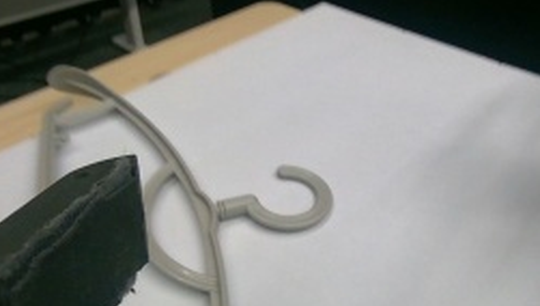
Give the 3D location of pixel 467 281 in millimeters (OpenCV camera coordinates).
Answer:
(126, 82, 286)

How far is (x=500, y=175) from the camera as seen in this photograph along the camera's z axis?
1.185 ft

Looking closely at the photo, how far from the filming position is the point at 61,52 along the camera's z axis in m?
2.000

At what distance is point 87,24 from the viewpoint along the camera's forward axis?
219.2 cm

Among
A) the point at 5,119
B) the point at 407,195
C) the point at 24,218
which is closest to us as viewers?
the point at 24,218

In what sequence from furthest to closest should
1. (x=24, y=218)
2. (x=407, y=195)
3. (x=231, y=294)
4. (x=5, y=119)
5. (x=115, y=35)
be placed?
(x=115, y=35) → (x=5, y=119) → (x=407, y=195) → (x=231, y=294) → (x=24, y=218)

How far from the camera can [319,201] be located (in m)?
0.341

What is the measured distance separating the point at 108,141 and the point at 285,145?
144 mm

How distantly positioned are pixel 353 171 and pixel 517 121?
181 millimetres

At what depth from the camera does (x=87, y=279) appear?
7.5 centimetres

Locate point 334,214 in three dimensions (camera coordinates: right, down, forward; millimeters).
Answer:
(47, 44, 334)

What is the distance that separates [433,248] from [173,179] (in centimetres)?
19.7

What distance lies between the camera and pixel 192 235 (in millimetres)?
323

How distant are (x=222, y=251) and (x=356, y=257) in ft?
0.286

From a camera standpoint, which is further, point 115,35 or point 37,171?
point 115,35

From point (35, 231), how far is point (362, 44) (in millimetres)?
520

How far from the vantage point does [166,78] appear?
0.482m

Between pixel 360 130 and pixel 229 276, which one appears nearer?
pixel 229 276

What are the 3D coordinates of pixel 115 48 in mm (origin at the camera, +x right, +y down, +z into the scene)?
(-635, -435, 2026)

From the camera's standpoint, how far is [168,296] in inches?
11.27

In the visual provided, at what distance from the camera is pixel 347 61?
512 mm

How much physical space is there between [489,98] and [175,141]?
31.0 centimetres
